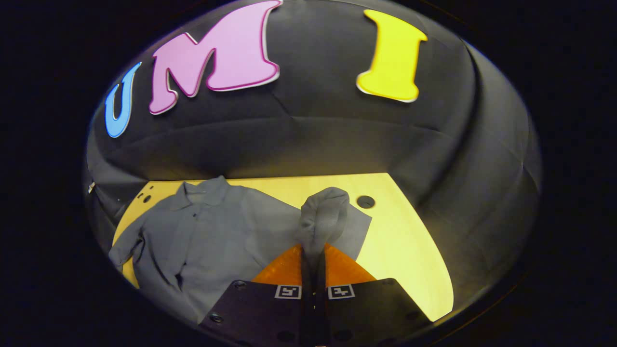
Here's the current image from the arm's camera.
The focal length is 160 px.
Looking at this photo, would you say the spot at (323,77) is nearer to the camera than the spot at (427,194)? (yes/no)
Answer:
Yes
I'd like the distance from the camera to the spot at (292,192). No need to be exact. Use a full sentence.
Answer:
Looking through the camera, the spot at (292,192) is about 365 millimeters away.
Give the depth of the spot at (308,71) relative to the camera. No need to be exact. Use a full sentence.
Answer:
Looking through the camera, the spot at (308,71) is about 221 millimeters away.
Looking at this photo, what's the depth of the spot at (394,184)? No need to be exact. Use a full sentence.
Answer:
The depth at the spot at (394,184) is 365 millimeters.
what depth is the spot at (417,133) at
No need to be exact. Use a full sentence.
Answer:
Along the camera's viewing axis, the spot at (417,133) is 350 millimeters out.
